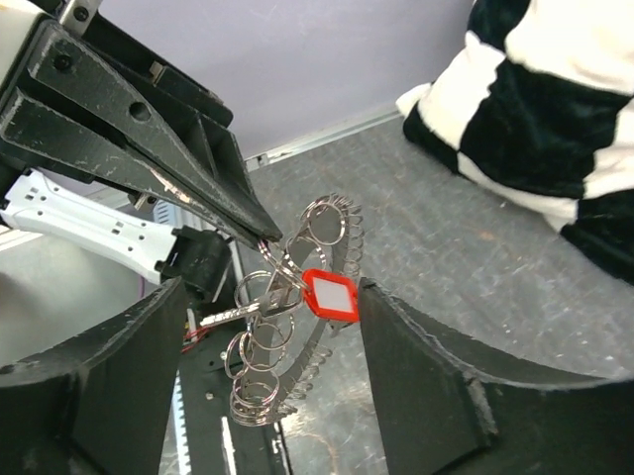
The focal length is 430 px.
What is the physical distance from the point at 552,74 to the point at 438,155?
0.185m

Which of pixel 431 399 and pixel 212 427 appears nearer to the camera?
pixel 431 399

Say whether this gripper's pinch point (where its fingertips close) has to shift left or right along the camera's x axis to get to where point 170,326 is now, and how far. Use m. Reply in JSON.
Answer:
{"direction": "left", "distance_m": 0.026}

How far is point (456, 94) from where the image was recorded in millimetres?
582

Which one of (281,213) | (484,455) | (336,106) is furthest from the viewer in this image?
(336,106)

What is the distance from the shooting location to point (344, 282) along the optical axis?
0.664 feet

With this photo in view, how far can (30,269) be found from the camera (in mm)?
694

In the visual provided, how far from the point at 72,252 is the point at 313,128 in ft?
1.594

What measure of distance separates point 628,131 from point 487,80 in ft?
0.513

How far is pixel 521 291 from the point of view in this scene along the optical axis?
549 millimetres

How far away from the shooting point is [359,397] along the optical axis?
1.671ft

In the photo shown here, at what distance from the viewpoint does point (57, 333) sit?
615mm

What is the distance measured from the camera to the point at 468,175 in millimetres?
618

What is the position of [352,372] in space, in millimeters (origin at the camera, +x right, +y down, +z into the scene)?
(41, 164, 525)

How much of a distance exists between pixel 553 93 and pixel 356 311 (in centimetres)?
42.0

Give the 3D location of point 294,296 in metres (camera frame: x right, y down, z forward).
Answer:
(-0.010, 0.026, 0.190)

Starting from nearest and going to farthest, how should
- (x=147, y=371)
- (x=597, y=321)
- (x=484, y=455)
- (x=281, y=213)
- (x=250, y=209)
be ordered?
(x=484, y=455), (x=147, y=371), (x=250, y=209), (x=597, y=321), (x=281, y=213)

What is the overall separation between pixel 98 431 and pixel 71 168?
0.508ft

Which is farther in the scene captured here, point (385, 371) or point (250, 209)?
point (250, 209)

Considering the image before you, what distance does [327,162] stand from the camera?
716mm

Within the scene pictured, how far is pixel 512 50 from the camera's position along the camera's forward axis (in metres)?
0.517

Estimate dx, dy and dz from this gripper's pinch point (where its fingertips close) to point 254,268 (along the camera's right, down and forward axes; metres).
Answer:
(-0.078, 0.029, 0.477)

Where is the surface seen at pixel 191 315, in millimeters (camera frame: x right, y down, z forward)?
(-173, 107, 575)

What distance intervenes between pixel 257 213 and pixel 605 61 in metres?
0.452

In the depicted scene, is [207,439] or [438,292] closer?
[207,439]

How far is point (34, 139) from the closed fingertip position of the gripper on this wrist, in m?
0.116

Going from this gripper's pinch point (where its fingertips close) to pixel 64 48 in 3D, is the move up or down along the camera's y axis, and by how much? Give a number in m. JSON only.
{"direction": "up", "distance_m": 0.090}
